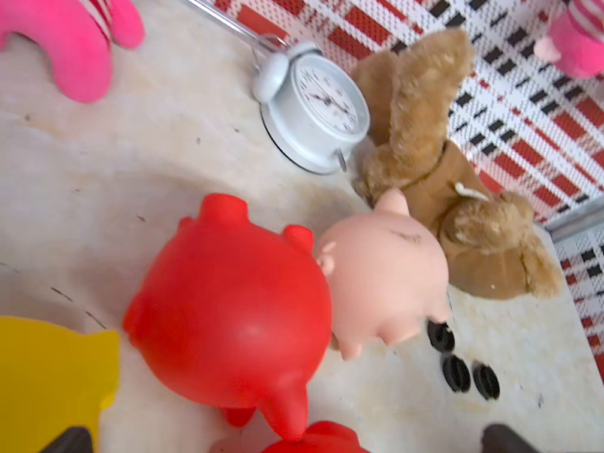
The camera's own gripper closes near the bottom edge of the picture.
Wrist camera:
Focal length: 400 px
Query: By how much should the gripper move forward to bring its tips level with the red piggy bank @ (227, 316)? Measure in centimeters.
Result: 10 centimeters.
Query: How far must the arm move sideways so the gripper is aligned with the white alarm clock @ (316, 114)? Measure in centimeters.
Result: Just about 3 centimeters to the right.
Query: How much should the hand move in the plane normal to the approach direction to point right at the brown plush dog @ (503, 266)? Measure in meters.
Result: It's 0.23 meters to the right and 0.14 meters down.
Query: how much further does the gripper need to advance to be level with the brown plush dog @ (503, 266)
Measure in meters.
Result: 0.29 meters from the fingertips.
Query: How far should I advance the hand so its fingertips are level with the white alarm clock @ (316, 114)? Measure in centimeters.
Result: 33 centimeters forward.
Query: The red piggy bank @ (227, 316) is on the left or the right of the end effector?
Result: Left!
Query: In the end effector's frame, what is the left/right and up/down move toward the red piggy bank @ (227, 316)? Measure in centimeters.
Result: To center the red piggy bank @ (227, 316) on the tool axis, the gripper moves 3 centimeters to the left and 4 centimeters down.
